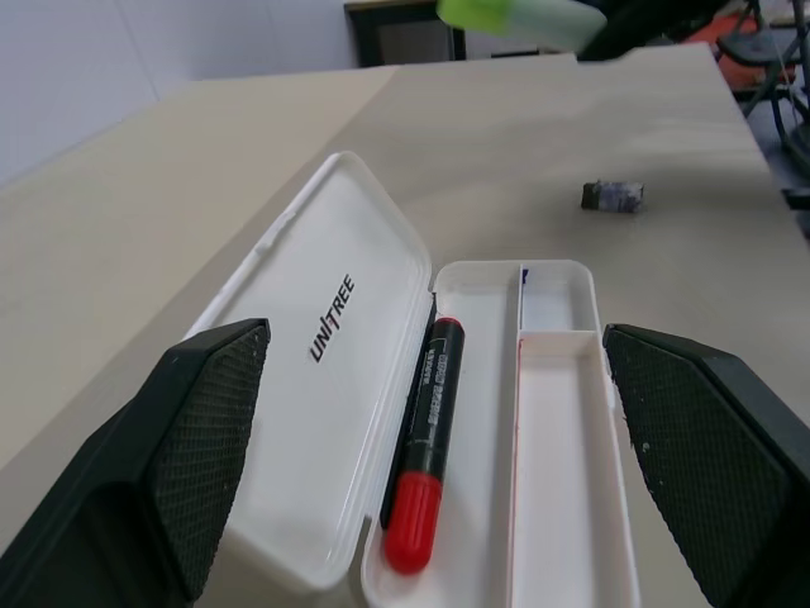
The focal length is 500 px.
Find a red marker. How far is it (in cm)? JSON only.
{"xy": [411, 528], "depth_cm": 17.8}
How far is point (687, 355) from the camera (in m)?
0.075
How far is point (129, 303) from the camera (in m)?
0.364
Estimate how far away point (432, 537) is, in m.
0.182
